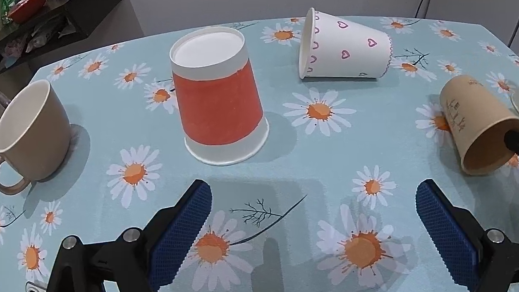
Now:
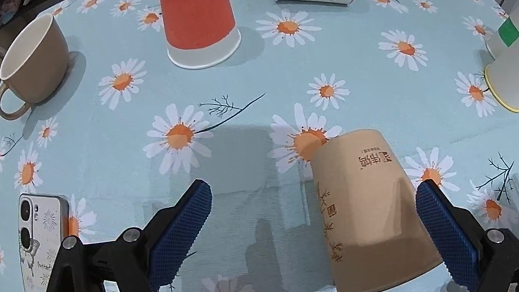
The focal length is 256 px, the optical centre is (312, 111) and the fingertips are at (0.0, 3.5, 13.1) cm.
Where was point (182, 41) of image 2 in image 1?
[204, 136]
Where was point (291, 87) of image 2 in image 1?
[334, 186]
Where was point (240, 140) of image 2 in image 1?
[285, 251]
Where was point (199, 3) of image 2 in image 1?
[223, 94]
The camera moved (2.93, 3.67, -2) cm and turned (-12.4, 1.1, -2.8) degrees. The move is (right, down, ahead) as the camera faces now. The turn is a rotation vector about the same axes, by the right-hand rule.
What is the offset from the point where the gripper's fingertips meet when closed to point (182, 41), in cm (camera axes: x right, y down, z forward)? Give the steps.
Match in image 1: (204, 136)
Lens distortion: too large to triangulate
Depth by eye ≈ 19.5 cm
Right of the camera ≈ -11.3 cm
Down from the camera ≈ -6.0 cm
Offset = (right, down, depth) - fingertips = (-11.3, -6.0, 19.5) - (0.0, 3.5, 13.1) = (-11.3, -9.5, 6.4) cm
Is that point where the fingertips would close? no
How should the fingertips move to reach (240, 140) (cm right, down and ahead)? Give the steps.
Match in image 1: (285, 251)
Lens distortion: too large to triangulate
Depth by eye ≈ 18.8 cm
Right of the camera = (x - centre x) · depth / focal length = (240 - 312) · 18.8 / 256 = -5.3 cm
Down from the camera = (y - centre y) · depth / focal length = (140 - 111) · 18.8 / 256 = 2.1 cm
Offset = (right, down, depth) - fingertips = (-5.3, 2.1, 18.8) - (0.0, 3.5, 13.1) = (-5.3, -1.4, 5.7) cm
Is that point where the fingertips would close? no
